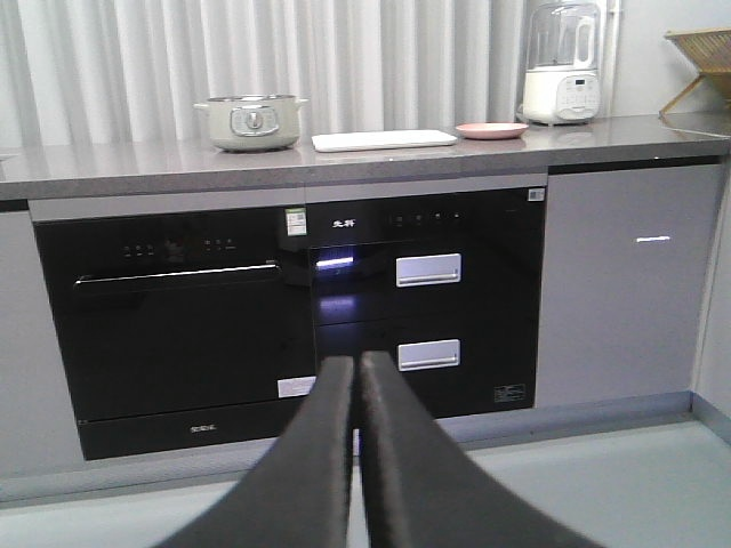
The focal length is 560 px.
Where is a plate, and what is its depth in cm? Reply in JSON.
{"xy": [491, 130], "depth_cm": 151.4}
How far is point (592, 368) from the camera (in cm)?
154.0
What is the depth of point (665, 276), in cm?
147.7
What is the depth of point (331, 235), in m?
1.318
